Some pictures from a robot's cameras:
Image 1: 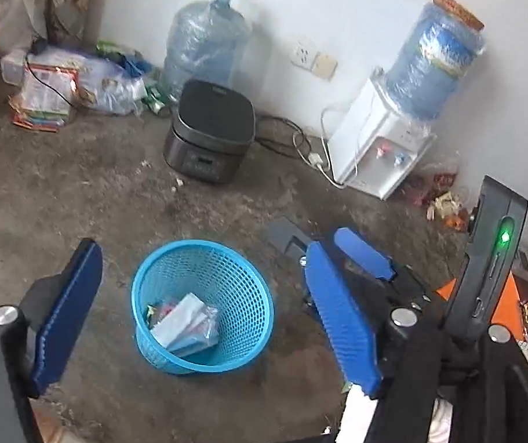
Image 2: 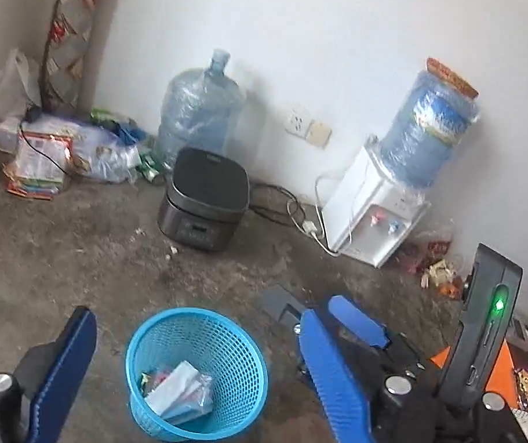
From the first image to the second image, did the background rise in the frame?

no

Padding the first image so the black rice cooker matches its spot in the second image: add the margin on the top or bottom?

top

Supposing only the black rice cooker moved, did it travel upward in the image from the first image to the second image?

no

